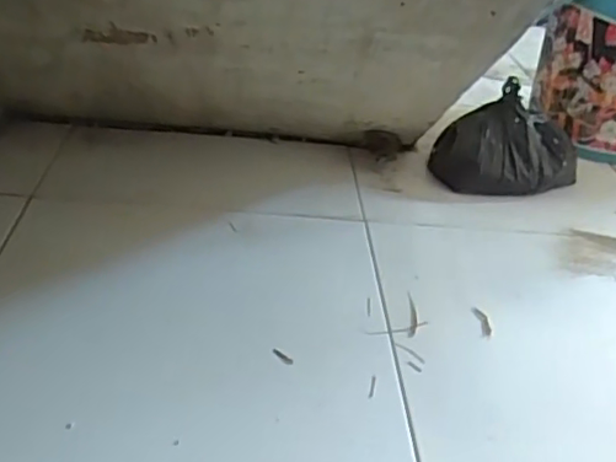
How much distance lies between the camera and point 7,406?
666 millimetres

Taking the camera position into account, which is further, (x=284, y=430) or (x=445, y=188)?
(x=445, y=188)

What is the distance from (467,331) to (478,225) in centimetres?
26.0

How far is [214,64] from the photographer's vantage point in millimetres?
939

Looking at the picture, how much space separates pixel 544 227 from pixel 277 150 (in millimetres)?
479

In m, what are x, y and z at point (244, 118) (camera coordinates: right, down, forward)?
(-0.112, -0.197, 1.192)

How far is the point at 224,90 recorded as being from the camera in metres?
1.052

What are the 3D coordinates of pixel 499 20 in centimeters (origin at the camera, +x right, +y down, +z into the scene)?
(21.4, -23.6, 76.9)

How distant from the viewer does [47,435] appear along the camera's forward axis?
65.5 cm

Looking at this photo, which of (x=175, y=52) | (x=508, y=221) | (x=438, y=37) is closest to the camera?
(x=438, y=37)

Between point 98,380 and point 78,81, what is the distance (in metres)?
0.542

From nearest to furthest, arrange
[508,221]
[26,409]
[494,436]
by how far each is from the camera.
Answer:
[26,409]
[494,436]
[508,221]

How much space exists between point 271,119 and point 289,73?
23.4cm

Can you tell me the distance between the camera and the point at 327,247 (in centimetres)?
99.5

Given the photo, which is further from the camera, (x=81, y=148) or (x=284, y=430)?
(x=81, y=148)

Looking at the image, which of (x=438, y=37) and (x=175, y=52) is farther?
(x=175, y=52)

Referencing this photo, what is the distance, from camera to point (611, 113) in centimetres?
130.6

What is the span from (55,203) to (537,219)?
762mm

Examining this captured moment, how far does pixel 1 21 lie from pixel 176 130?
448 millimetres

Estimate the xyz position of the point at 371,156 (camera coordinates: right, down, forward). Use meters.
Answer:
(0.113, -0.133, 1.227)

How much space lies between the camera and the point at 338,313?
862 mm

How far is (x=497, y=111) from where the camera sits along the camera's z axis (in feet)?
4.042

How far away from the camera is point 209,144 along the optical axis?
4.127 ft
